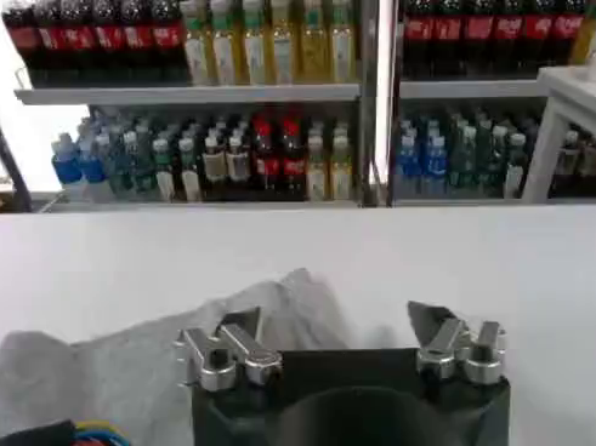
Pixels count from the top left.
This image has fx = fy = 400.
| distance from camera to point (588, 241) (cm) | 28.4 |
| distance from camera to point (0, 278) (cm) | 28.7 |
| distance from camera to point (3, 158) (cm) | 108.3 |
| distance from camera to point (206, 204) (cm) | 116.6 |
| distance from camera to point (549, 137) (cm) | 84.5 |
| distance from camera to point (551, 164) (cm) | 87.5 |
